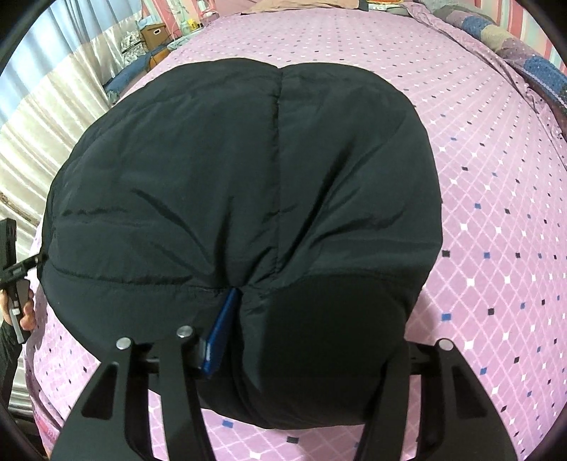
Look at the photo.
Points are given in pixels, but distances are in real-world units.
The spot at column 394, row 79 lies at a distance from the spot at column 343, row 253 of about 27.0 centimetres.
The distance from the camera to the spot at column 230, row 379 is 8.6 centimetres.
Of the spot at column 343, row 253 and the spot at column 149, row 232, the one in front from the camera's view is the spot at column 343, row 253.
Judging by eye, the spot at column 130, row 156 is 13.8 centimetres from the camera.
The direct distance between the spot at column 409, row 264 and the spot at column 230, row 379 works out to 10.1 centimetres.
